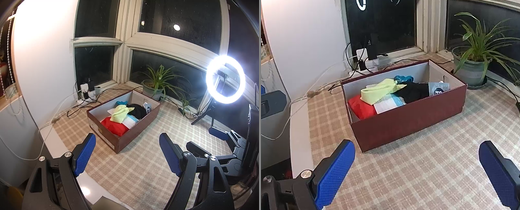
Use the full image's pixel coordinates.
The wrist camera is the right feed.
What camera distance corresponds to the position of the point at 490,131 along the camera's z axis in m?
0.37

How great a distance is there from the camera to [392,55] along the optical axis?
76.4cm

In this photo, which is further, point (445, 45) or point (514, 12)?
point (445, 45)

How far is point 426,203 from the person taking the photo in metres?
0.26

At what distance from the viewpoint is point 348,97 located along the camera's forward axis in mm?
469

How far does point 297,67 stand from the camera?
541mm

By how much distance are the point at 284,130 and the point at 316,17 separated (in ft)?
1.72

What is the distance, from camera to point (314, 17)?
46.9 cm

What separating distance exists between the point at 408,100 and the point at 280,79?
1.718 feet

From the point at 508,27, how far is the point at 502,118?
328 millimetres

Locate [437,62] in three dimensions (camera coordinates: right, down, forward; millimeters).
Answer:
(219, -203, 711)

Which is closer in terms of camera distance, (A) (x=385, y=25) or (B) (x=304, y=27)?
(B) (x=304, y=27)

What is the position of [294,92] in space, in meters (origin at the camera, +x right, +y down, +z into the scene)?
(-0.408, -0.046, 0.585)

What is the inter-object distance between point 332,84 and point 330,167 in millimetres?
604

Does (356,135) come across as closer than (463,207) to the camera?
No

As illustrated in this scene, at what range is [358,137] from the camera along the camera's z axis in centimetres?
33.9

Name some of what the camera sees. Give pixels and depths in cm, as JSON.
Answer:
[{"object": "potted plant", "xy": [475, 65], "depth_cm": 45.6}, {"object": "black garment", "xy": [413, 91], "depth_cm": 39.3}, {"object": "red cloth", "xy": [361, 107], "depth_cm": 36.6}, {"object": "dark red cardboard box", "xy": [410, 121], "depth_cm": 37.4}, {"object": "yellow-green cloth", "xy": [377, 91], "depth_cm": 37.0}]

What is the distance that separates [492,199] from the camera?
22.9 centimetres
